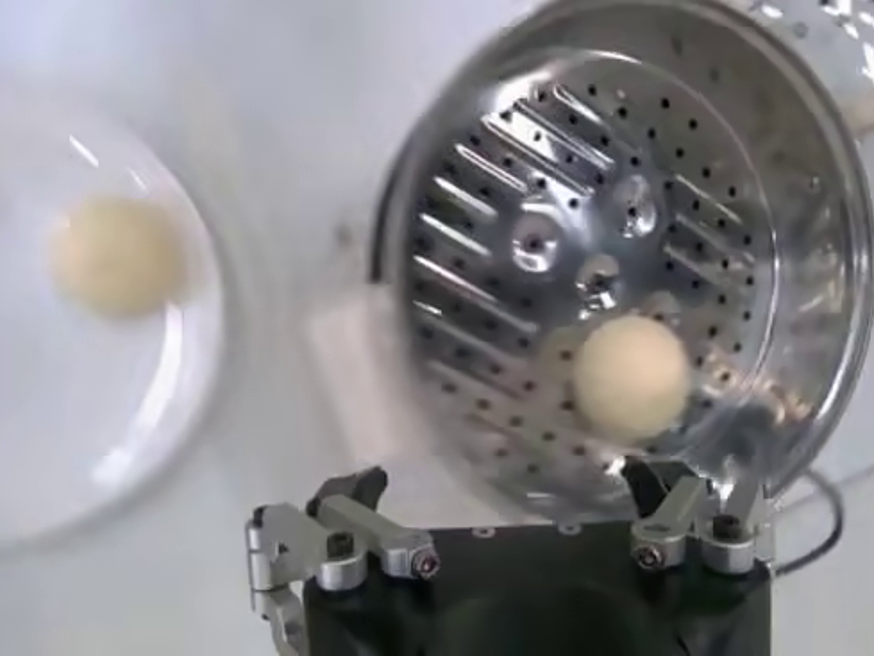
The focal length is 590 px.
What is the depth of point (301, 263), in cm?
47.4
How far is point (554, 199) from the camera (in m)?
0.363
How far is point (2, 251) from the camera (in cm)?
40.6
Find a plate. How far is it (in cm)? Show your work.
Location: (50, 394)
Edges: (60, 100), (60, 529)
Size in the image = 529 - 100 = 429 px
Physical size ≈ 30.5 cm
Depth = focal length * physical size / size in the image = 590 * 30.5 / 429 = 41.9 cm
